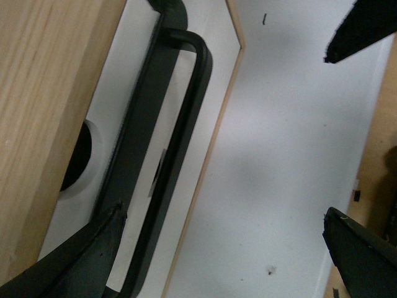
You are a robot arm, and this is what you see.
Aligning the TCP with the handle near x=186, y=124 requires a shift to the left.
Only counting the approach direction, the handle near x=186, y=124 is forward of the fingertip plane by 50 millimetres.
